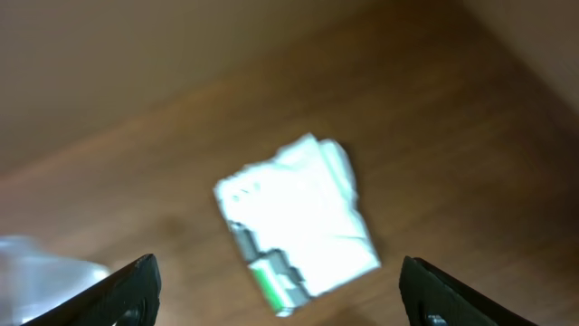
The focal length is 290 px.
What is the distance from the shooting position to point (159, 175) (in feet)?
1.399

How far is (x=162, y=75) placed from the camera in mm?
407

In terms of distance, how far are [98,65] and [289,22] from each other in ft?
0.868

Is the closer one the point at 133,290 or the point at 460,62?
the point at 133,290

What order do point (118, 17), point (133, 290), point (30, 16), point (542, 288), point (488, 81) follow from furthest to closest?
point (488, 81) > point (542, 288) > point (118, 17) > point (30, 16) > point (133, 290)

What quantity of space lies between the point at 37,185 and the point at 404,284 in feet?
1.754

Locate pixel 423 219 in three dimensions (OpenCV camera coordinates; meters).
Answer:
(0.176, 0.074, 0.375)

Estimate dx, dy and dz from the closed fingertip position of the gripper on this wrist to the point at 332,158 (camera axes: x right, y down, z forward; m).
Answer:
(0.059, -0.039, 0.288)

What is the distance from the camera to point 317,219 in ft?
1.170

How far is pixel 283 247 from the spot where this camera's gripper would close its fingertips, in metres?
0.261

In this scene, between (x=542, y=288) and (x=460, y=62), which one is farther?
(x=460, y=62)

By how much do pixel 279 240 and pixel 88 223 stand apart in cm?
27.5

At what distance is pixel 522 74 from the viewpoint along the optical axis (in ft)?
1.443

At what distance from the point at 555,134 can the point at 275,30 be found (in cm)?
42.3

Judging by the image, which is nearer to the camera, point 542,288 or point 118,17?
point 118,17

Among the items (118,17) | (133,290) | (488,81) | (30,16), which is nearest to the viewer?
(133,290)

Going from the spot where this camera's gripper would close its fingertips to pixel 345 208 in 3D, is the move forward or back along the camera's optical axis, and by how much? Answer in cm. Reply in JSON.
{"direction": "forward", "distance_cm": 26.3}

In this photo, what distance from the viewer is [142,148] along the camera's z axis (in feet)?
1.456

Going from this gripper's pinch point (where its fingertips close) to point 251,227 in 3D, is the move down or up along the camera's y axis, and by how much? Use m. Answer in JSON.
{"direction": "down", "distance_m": 0.046}

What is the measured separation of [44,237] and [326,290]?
391mm

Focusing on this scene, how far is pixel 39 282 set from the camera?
1.240 feet

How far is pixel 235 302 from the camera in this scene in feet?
1.172

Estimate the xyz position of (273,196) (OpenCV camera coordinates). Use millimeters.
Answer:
(-17, 44, 372)

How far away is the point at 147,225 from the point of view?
1.312 ft

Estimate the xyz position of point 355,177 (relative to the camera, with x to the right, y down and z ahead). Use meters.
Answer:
(0.095, 0.022, 0.402)

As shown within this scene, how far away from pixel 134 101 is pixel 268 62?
21.4cm

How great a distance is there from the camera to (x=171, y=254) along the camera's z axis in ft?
1.260
